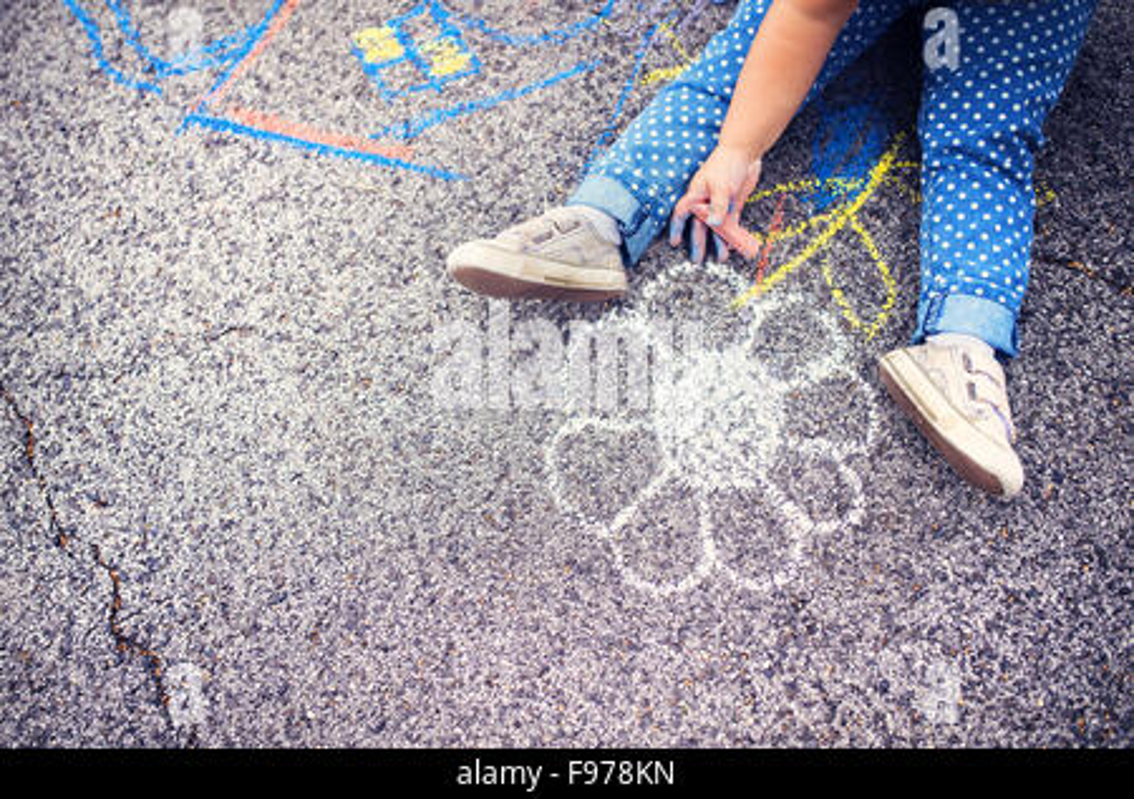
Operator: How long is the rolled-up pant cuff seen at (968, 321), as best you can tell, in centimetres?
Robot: 8.5
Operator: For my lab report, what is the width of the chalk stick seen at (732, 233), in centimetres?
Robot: 1.9
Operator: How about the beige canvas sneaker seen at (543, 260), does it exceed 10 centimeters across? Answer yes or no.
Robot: No.
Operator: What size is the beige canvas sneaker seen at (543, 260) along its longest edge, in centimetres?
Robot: 15.4
